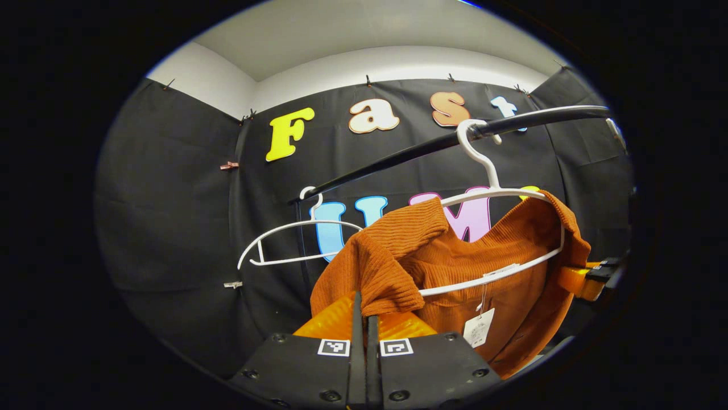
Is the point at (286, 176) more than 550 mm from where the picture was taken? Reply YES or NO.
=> YES.
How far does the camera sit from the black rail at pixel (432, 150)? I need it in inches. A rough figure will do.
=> Roughly 8 in.
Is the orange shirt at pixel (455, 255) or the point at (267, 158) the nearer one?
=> The orange shirt at pixel (455, 255).
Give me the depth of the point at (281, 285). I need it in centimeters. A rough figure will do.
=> Roughly 74 cm.
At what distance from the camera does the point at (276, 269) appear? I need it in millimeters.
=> Roughly 746 mm.
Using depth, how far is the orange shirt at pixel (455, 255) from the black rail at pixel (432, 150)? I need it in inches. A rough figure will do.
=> Roughly 6 in.
